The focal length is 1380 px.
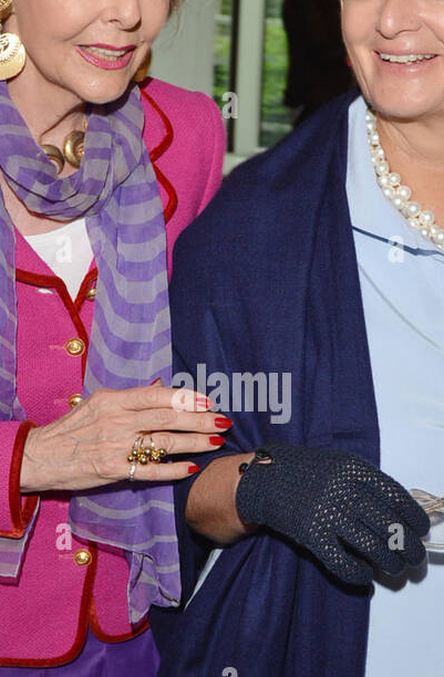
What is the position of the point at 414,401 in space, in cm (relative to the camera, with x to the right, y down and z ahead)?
(23, 7, 164)

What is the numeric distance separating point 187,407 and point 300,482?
0.49 ft

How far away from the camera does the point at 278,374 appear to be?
1.65 meters

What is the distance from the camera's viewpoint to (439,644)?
1665 mm

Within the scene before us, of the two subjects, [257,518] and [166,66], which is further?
[166,66]

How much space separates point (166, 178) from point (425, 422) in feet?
1.67

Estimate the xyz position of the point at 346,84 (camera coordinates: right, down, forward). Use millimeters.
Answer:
(540, -1102, 6124)

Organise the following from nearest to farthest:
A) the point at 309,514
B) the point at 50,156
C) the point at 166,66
the point at 309,514 < the point at 50,156 < the point at 166,66

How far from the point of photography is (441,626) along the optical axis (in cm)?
166

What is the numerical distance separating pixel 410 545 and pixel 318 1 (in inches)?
194

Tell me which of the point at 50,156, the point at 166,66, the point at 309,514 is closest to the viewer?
the point at 309,514

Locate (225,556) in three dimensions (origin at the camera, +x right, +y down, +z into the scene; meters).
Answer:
(0.00, 0.28, 1.73)

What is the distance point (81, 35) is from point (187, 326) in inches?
14.5

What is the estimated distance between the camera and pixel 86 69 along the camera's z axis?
1.67m

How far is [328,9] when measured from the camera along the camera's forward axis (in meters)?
6.10

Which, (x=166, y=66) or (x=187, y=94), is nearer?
(x=187, y=94)

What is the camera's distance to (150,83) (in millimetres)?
2002

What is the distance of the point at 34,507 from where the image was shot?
171cm

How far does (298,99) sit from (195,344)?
4607 mm

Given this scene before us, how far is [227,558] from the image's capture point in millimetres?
1725

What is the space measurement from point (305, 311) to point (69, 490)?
370 millimetres

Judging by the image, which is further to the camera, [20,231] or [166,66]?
[166,66]

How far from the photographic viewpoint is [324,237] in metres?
1.69
